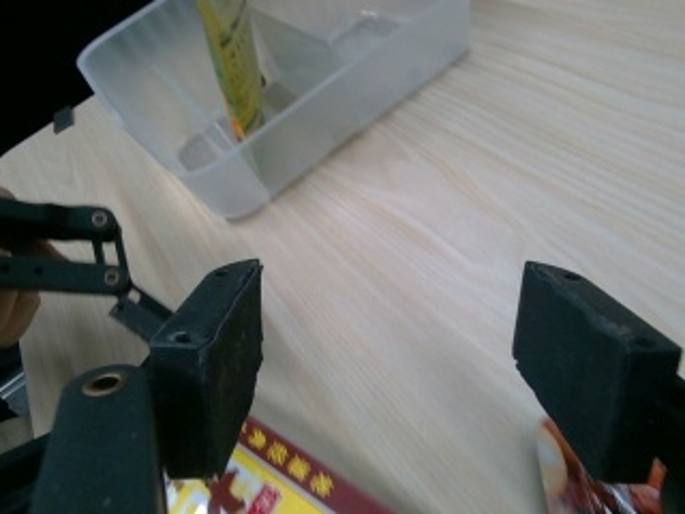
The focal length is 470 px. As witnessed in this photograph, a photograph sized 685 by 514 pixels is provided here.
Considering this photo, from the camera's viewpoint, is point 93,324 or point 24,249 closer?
point 24,249

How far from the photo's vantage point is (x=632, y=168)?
22.5 cm

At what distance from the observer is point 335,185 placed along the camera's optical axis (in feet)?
0.945

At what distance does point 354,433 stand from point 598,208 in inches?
6.00

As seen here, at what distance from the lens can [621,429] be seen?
0.070 meters

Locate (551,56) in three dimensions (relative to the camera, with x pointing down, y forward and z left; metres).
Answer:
(-0.128, 0.295, -0.133)

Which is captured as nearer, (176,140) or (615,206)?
(615,206)

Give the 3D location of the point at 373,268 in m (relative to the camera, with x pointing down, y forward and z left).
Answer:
(0.006, 0.240, -0.016)

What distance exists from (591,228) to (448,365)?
9.3 cm

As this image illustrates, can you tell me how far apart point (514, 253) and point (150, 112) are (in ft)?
0.913

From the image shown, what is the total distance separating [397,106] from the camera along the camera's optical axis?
316mm

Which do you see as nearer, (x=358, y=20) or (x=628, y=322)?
(x=628, y=322)

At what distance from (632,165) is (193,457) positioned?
23.9 centimetres

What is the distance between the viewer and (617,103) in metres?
0.253

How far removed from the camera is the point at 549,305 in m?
0.089

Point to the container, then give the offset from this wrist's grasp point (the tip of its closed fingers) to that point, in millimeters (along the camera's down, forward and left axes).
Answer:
(317, 97), offset (-99, 152, 23)

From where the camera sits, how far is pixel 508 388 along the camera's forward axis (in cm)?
18.3

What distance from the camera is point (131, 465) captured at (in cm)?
5.1
